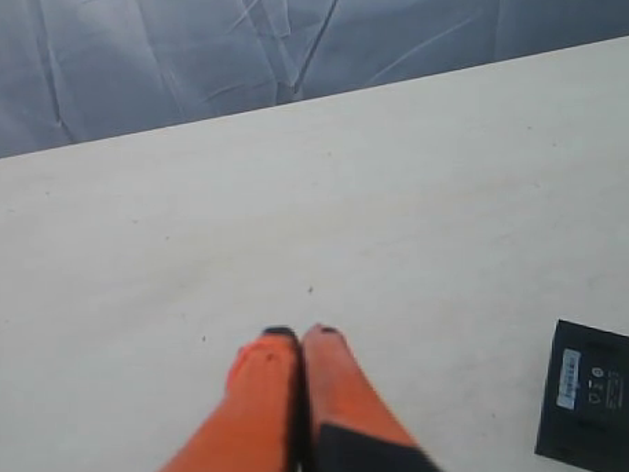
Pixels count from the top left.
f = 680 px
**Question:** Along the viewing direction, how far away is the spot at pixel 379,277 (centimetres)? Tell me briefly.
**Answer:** Roughly 52.0 cm.

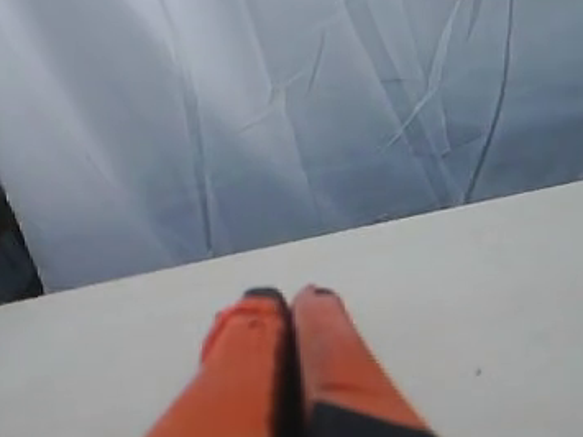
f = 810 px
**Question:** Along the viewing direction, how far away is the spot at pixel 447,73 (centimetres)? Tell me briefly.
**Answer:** Roughly 83.7 cm.

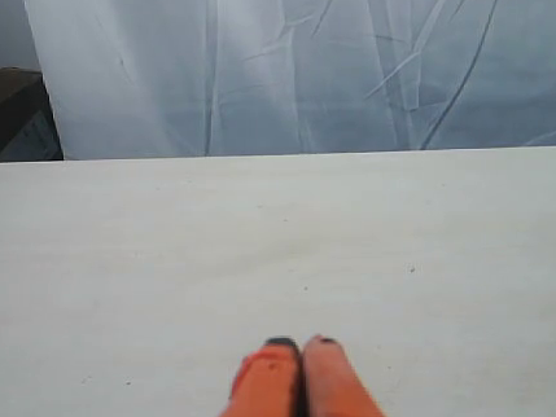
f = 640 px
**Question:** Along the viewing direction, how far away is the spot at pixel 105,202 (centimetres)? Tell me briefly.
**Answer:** Roughly 63.8 cm.

